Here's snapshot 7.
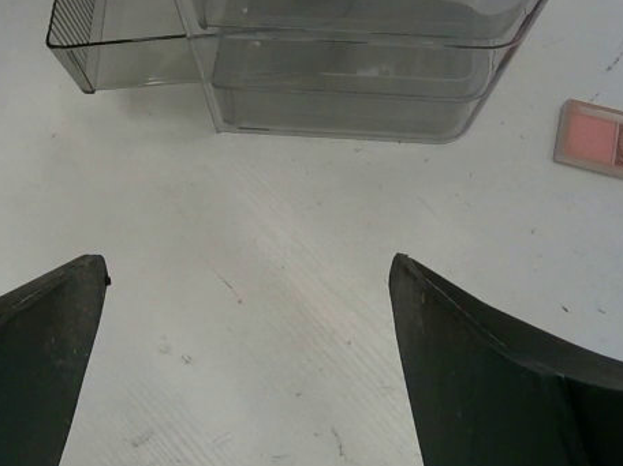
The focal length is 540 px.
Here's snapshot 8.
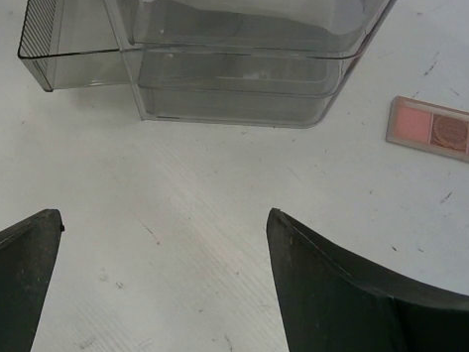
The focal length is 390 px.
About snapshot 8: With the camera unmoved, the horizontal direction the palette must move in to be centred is left.
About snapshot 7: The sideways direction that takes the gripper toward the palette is right.
